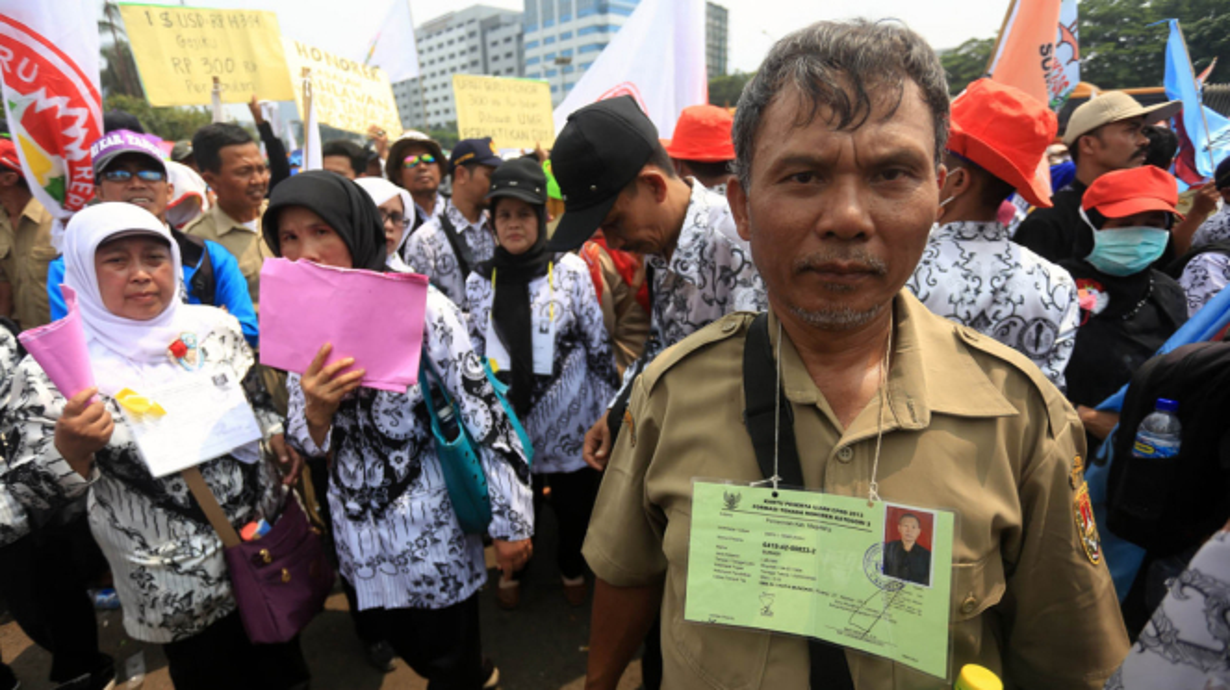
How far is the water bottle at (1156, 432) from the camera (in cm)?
172.6
